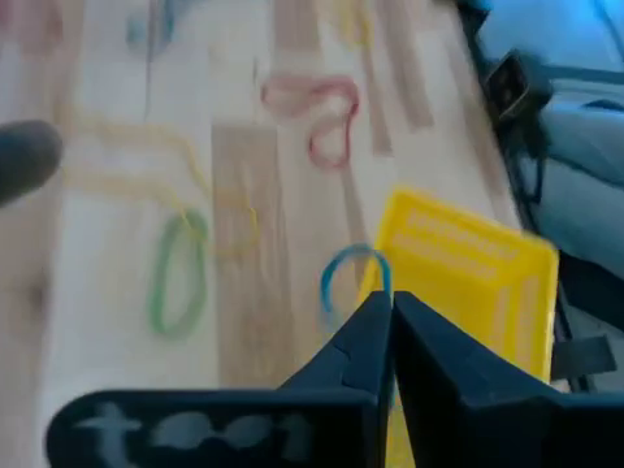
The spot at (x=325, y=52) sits fourteen inches from the camera.
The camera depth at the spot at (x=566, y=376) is eleven inches.
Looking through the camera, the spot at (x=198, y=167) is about twelve inches away.
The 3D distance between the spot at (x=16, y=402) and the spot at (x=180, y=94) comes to eight inches.
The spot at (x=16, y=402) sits nine inches from the camera.
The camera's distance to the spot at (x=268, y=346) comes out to ten inches.
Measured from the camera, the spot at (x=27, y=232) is ten inches away.
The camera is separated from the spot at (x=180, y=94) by twelve inches.
